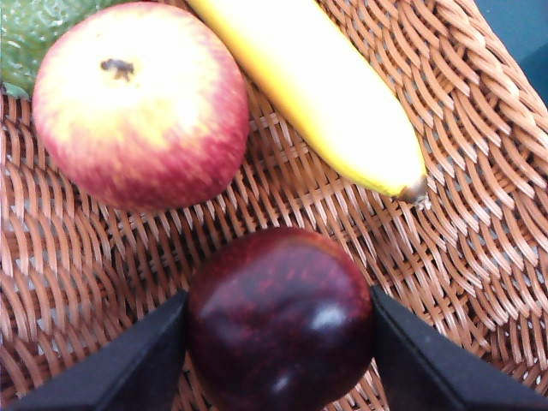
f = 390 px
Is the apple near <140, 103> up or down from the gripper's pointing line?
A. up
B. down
A
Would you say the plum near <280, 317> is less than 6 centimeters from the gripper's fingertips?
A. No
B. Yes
B
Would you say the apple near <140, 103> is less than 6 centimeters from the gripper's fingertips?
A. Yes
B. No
B
